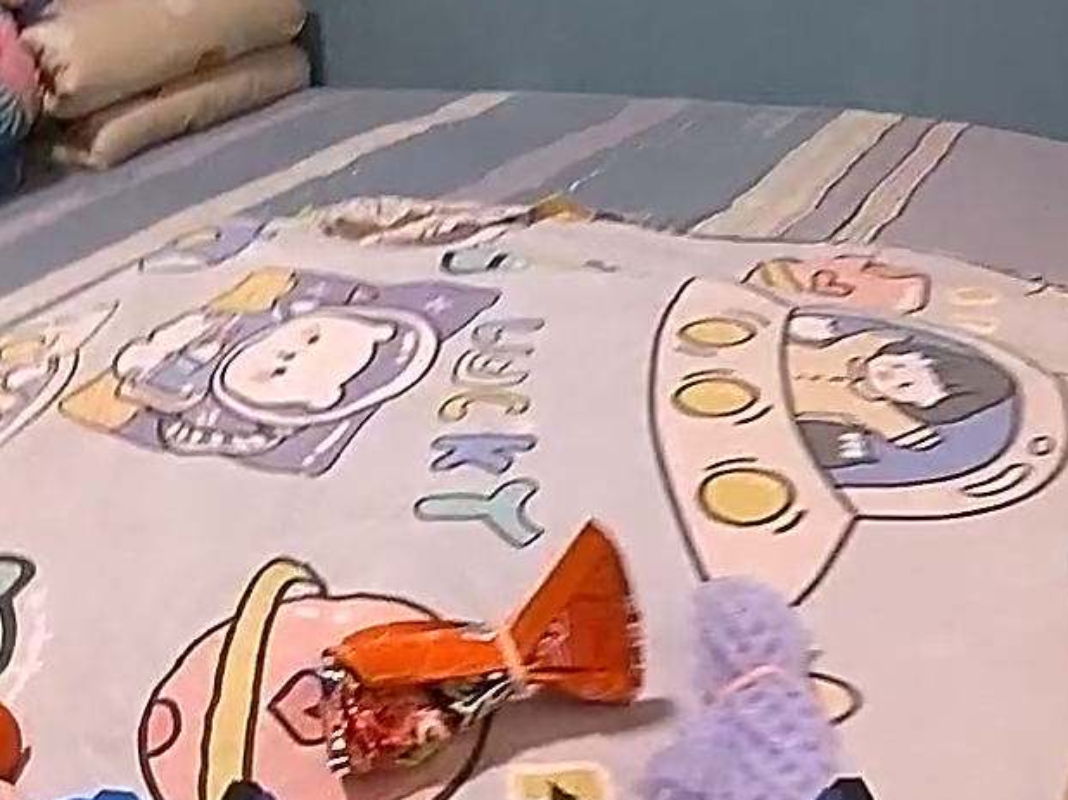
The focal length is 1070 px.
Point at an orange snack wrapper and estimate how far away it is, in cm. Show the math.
Location: (401, 685)
Edges: (325, 694), (632, 606)
Size in pixels = sqrt((632 - 325)^2 + (694 - 606)^2) = 319 px
Physical size: about 11.5 cm
Depth = focal length * physical size / size in pixels = 1070 * 11.5 / 319 = 38.6 cm
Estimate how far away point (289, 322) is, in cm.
75.9
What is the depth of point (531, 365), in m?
0.653
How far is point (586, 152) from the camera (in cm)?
131.1
